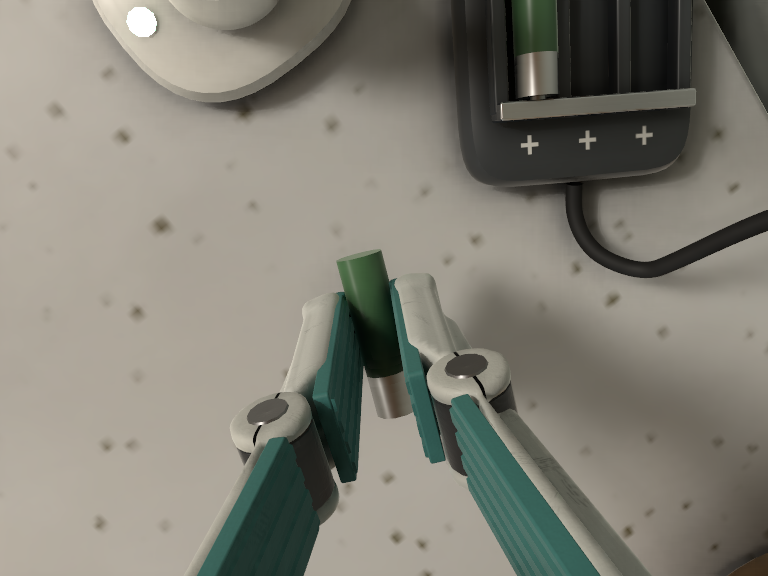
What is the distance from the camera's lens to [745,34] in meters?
0.251

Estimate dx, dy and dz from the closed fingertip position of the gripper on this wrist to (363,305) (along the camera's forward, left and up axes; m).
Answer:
(0.005, 0.004, 0.011)

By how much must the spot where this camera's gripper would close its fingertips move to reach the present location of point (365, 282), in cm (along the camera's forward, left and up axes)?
(0.4, 0.3, 1.8)

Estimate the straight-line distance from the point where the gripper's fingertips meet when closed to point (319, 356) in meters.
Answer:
0.030

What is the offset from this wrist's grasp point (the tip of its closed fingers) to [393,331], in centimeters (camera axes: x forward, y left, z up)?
(0.8, -0.5, 0.3)

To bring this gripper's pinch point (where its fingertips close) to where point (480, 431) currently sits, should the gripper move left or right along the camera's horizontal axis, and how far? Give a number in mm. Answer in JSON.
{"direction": "right", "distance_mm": 18}

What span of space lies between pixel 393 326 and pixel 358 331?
0.010m

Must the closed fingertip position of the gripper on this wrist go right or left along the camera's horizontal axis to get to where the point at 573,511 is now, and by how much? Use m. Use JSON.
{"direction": "right", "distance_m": 0.030}

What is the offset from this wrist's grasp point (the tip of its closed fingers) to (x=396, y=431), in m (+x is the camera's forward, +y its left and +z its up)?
(0.077, -0.007, -0.042)

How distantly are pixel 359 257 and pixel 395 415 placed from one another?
48 mm

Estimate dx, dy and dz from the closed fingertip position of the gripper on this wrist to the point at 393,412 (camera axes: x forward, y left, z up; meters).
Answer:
(0.010, -0.005, -0.021)

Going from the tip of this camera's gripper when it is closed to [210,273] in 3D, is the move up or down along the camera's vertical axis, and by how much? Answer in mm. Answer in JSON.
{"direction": "up", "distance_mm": 21}

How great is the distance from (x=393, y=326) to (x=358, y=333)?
0.035 ft

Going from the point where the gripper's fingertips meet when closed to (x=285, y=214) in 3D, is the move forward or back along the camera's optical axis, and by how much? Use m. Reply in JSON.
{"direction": "forward", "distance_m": 0.055}

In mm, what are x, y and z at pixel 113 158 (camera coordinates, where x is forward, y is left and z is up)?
(216, 95, 46)

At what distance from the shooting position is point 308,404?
12.8cm

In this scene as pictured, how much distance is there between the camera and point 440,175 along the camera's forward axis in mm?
231

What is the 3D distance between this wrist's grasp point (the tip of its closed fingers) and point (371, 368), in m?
0.012

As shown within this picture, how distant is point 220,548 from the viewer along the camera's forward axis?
9.5cm

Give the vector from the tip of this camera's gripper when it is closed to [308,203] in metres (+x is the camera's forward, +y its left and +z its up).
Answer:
(0.056, 0.026, 0.047)
